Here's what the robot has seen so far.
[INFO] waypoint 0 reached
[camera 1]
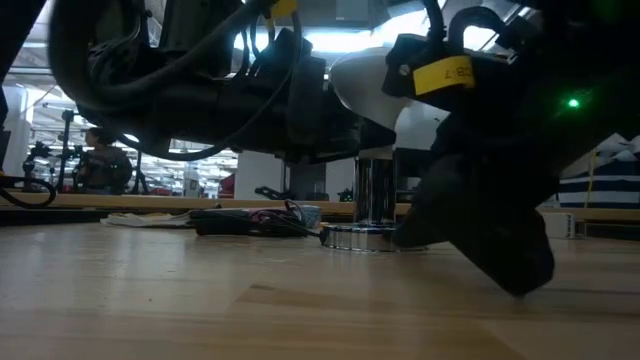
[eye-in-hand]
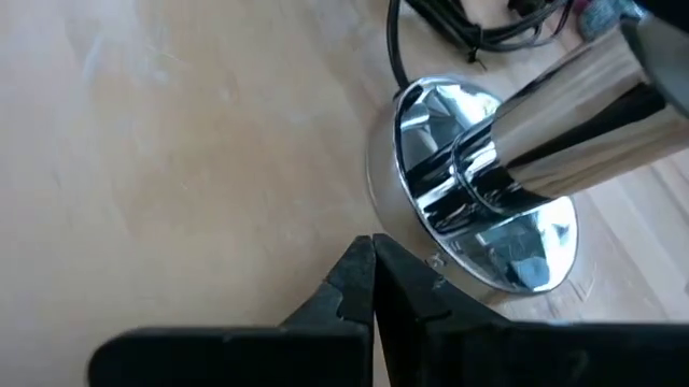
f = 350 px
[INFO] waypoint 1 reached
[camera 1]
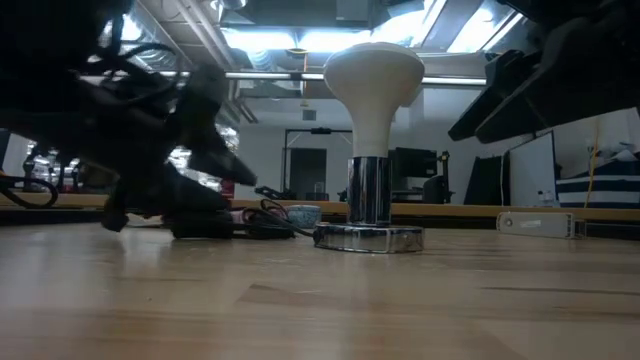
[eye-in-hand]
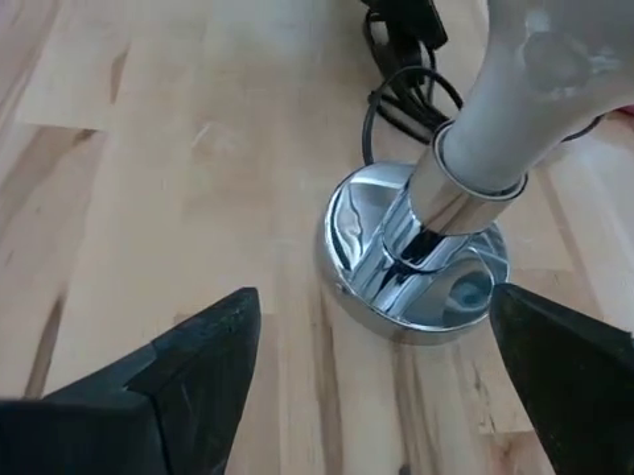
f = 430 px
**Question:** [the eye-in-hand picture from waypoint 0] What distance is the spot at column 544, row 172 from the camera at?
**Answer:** About 10.3 centimetres.

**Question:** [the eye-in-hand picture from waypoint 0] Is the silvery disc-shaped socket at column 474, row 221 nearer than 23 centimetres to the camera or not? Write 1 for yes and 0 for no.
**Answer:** 1

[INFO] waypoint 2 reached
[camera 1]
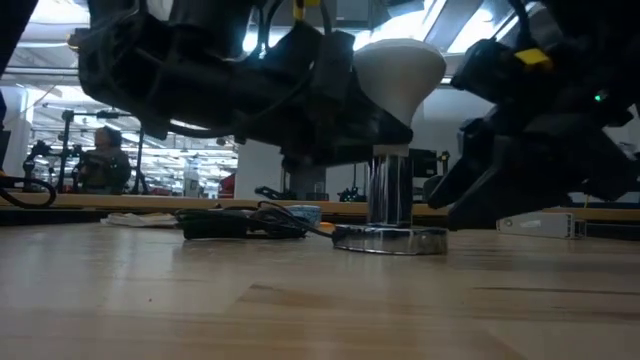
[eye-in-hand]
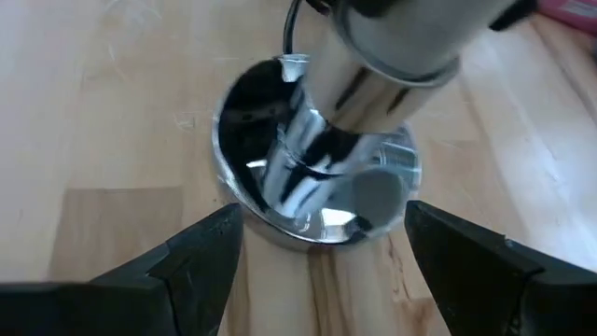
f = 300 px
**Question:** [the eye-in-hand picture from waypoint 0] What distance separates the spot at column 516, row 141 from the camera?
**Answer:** About 10.5 centimetres.

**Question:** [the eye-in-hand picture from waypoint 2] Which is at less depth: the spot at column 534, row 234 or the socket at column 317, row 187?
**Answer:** The socket at column 317, row 187.

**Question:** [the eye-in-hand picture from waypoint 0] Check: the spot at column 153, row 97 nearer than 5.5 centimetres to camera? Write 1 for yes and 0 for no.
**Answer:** 0

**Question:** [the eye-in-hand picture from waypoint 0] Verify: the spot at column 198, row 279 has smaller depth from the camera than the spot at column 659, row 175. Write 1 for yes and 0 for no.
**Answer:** 1

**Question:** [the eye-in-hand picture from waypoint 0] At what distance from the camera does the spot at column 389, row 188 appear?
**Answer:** About 12.4 centimetres.

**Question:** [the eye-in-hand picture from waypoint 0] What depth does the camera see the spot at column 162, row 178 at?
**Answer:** About 9.7 centimetres.

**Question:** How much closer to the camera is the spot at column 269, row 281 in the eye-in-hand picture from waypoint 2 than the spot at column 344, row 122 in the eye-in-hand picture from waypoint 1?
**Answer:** 14.7 centimetres.

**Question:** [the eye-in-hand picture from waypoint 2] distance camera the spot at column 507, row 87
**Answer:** About 22.2 centimetres.

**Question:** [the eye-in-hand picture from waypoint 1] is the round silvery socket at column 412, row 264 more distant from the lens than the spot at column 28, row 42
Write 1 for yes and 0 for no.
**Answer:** 0

